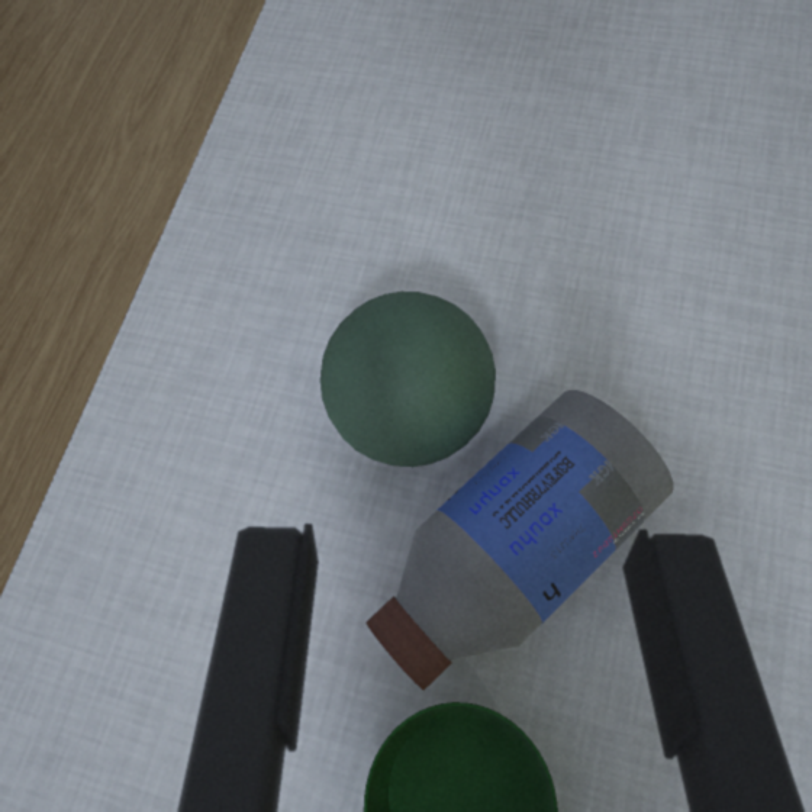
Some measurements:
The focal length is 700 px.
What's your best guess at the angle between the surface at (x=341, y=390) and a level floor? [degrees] 49
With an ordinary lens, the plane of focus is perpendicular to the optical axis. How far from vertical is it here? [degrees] 69
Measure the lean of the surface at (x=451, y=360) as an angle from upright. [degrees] 55
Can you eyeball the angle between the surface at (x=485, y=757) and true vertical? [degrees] 90
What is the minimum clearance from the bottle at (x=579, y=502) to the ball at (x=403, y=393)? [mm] 10
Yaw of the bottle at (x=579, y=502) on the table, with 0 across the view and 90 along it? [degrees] 42
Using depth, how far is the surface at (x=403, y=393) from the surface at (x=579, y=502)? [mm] 67
